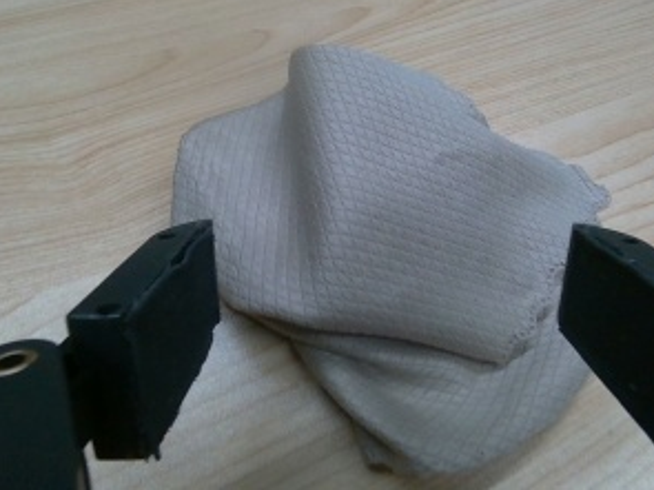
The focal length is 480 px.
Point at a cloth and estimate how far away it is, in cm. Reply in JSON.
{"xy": [393, 258], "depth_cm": 12.6}
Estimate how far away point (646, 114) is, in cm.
20.0
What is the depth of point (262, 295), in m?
0.119
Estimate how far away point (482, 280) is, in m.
0.139
